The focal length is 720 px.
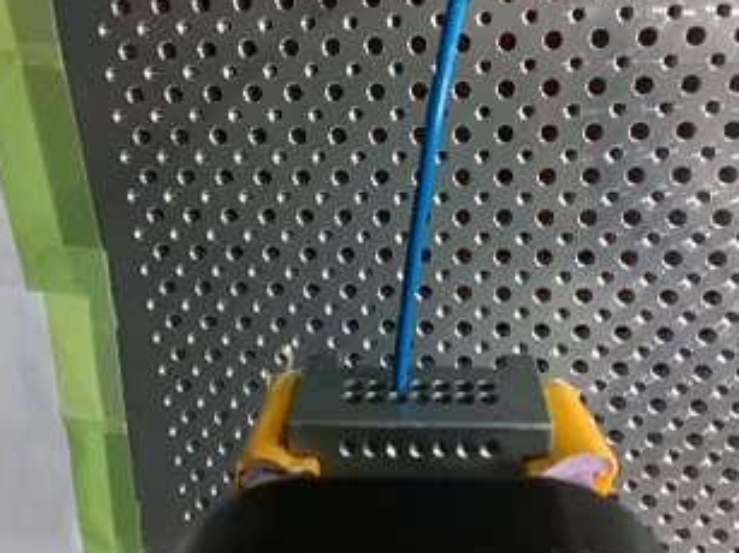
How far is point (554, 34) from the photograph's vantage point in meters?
0.321

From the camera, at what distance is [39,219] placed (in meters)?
0.401

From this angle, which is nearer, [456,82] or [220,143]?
[456,82]

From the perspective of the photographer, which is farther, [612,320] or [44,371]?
[44,371]

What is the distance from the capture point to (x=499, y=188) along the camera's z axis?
0.347 m

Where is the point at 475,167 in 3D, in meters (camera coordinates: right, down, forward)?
(0.051, -0.052, 0.345)

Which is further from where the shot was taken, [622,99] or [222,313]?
[222,313]

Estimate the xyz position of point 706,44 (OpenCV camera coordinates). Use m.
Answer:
(0.145, -0.100, 0.308)

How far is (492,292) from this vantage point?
0.365m

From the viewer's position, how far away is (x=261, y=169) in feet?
1.204

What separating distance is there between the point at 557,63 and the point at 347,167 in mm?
109

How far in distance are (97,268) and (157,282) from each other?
0.112ft

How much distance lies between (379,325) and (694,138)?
7.00 inches

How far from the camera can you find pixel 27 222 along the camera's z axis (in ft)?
1.321

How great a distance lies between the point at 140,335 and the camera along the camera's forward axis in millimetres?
414

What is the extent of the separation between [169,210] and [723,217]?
0.898 feet

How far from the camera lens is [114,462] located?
17.69 inches

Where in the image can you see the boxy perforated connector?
(422,409)
